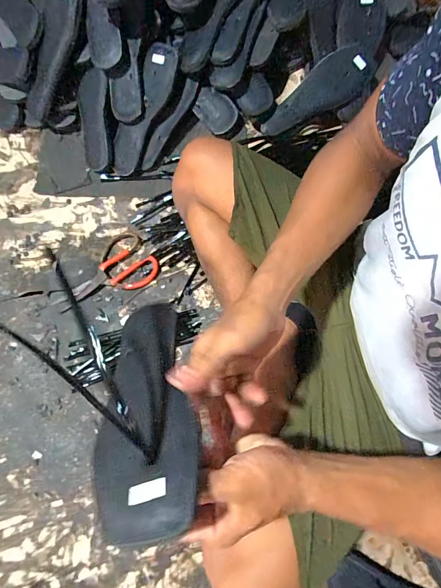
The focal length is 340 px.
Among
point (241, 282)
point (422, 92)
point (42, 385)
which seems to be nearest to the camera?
point (422, 92)

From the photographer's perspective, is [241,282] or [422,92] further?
[241,282]

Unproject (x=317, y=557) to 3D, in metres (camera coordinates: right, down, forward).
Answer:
(0.108, 0.293, 0.380)

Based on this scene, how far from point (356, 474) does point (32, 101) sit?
82.4cm

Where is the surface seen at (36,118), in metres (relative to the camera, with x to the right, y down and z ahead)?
(-0.377, -0.358, 0.700)

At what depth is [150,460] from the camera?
0.25m

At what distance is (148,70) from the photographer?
61.7 centimetres

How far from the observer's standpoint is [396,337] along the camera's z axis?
1.021 feet

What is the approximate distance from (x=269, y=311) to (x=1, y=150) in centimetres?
70.0

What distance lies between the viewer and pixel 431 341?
10.31 inches

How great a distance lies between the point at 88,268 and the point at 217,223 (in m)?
0.29

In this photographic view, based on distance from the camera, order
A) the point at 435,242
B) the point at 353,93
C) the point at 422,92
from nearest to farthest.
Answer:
the point at 435,242
the point at 422,92
the point at 353,93

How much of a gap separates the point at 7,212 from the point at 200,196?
1.392ft

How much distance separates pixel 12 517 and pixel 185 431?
0.49m

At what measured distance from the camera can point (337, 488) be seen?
28.2 centimetres

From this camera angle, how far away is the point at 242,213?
52.4 cm

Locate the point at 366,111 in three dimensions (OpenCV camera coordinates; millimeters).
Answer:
(156, -195, 365)

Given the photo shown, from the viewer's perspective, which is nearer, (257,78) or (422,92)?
(422,92)

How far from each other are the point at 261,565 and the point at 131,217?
1.934 ft

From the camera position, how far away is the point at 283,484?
26.8 centimetres

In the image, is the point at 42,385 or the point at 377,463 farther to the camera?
the point at 42,385

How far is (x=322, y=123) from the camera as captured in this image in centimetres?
69.8

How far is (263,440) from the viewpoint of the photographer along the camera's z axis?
30.9cm
